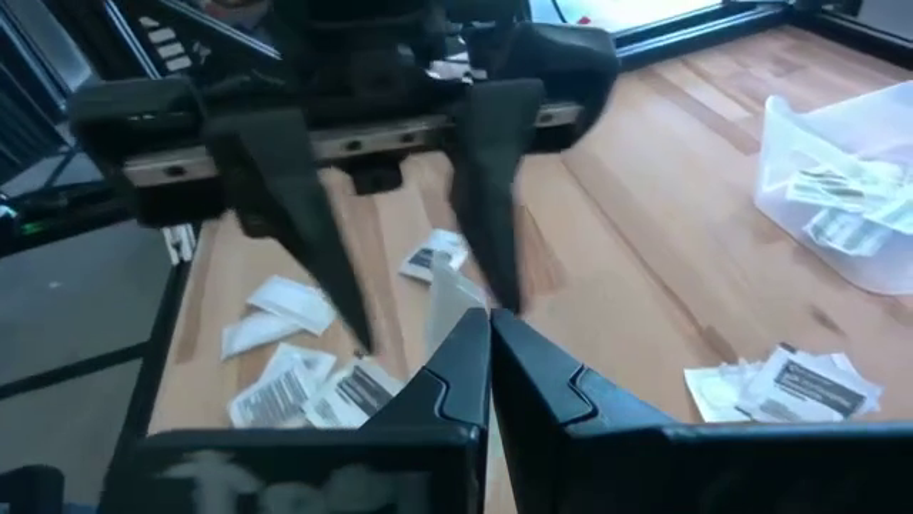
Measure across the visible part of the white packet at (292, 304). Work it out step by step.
True span ≈ 3.2 cm
Edges: (286, 318), (302, 284)
Span in pixels = √((302 - 286)² + (318 - 284)²) = 38 px
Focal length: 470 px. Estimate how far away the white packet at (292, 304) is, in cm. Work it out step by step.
Distance = focal length × true span / span in pixels = 470 × 3.2 / 38 = 39.6 cm
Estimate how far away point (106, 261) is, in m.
1.947
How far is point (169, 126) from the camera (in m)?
0.142
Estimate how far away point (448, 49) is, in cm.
17.2
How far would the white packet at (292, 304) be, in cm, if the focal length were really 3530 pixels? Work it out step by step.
Distance = focal length × true span / span in pixels = 3530 × 3.2 / 38 = 297.3 cm
